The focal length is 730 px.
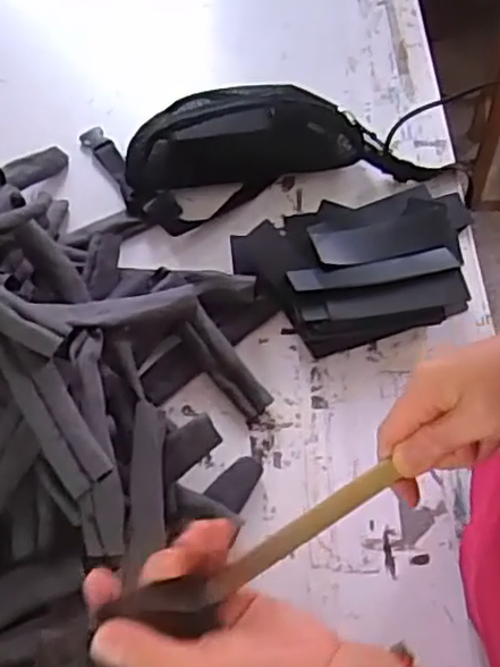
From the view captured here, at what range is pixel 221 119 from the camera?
84.6 centimetres

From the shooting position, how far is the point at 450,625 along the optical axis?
651 millimetres

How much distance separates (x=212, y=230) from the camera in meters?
0.85

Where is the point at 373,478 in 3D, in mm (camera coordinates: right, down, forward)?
(74, 85, 452)

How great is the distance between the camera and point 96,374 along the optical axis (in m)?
0.64

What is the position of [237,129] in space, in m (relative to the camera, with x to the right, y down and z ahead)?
(-0.015, -0.247, 0.862)

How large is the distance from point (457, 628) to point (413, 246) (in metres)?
0.38

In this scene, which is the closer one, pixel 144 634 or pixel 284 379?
pixel 144 634

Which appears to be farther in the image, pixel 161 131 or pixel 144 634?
pixel 161 131

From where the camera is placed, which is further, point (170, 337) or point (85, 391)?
point (170, 337)

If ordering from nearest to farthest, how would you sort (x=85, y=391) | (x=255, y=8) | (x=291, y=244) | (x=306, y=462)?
(x=85, y=391) < (x=306, y=462) < (x=291, y=244) < (x=255, y=8)

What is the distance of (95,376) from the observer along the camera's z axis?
640 millimetres

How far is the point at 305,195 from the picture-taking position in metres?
0.90

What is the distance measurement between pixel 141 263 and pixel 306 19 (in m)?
0.54

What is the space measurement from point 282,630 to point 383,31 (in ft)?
3.06

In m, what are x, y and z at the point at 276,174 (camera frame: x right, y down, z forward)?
(0.034, -0.206, 0.926)

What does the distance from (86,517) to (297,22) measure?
82.0 centimetres

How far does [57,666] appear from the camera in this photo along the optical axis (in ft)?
1.35

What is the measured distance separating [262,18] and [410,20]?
23.5 centimetres

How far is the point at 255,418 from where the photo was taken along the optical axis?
0.74 metres

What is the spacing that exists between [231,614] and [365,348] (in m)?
0.41

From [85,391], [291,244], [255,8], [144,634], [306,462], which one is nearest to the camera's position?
[144,634]

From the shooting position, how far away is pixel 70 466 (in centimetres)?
56.9
